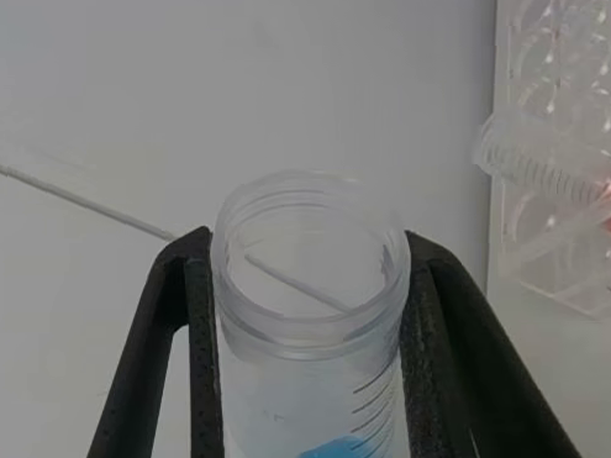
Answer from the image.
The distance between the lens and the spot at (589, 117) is 40.6 cm.
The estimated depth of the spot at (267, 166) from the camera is 50.0 cm.
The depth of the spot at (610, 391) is 41.7 cm.
